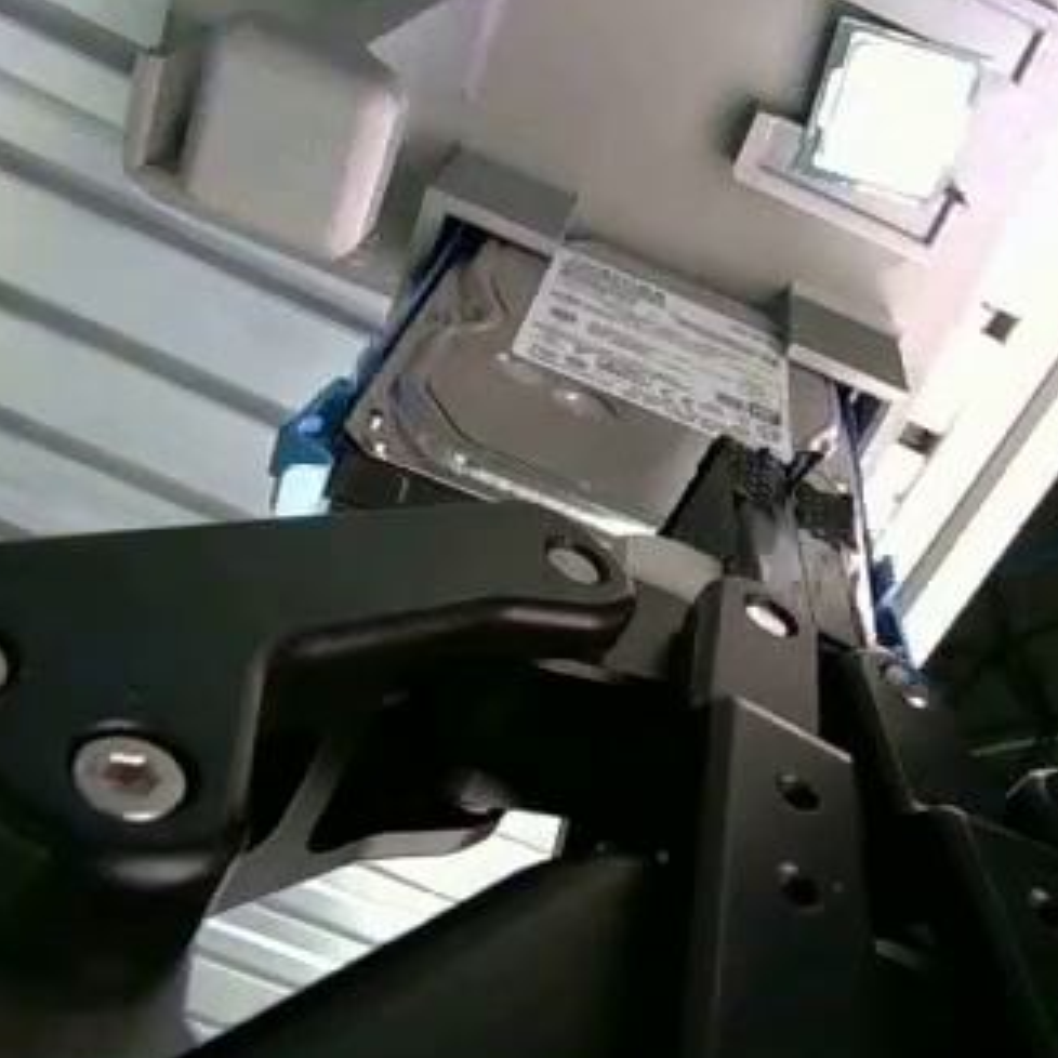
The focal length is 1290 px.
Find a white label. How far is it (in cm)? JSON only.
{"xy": [705, 371], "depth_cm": 28.6}
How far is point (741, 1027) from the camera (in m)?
0.071
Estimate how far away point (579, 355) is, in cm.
26.6
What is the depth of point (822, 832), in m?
0.092
